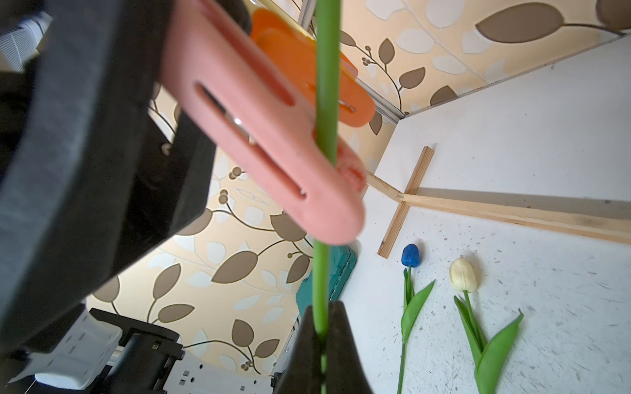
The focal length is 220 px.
### How wide must the gripper open to fit around the white tulip at column 463, row 281?
3.3 cm

### Which is nearer in depth, the blue tulip at column 410, row 259 or the white tulip at column 463, row 281?
The white tulip

